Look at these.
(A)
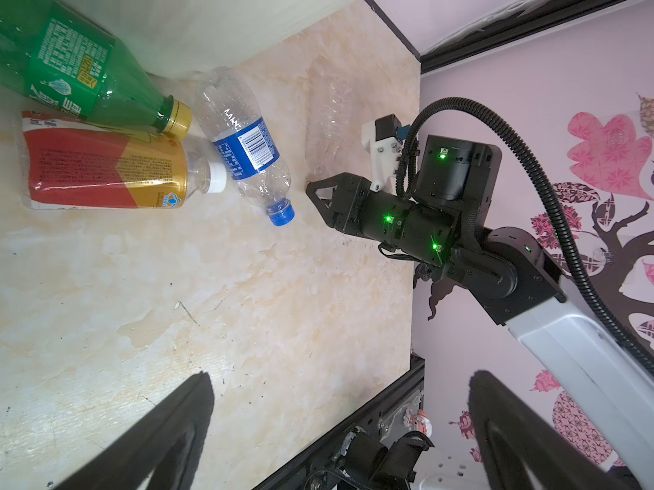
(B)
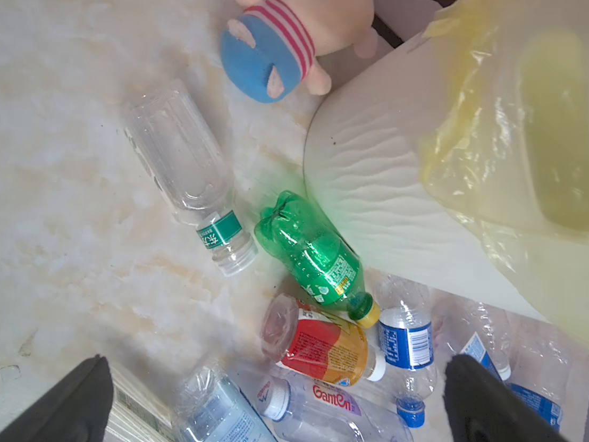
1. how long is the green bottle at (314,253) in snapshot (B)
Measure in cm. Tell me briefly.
Roughly 15.1 cm.
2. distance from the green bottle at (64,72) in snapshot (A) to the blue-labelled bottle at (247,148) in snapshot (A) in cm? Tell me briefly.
Just about 13.0 cm.
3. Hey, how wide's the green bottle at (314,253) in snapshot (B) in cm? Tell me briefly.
Close to 5.9 cm.
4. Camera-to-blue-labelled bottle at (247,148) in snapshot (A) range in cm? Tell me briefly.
Estimated at 27.1 cm.
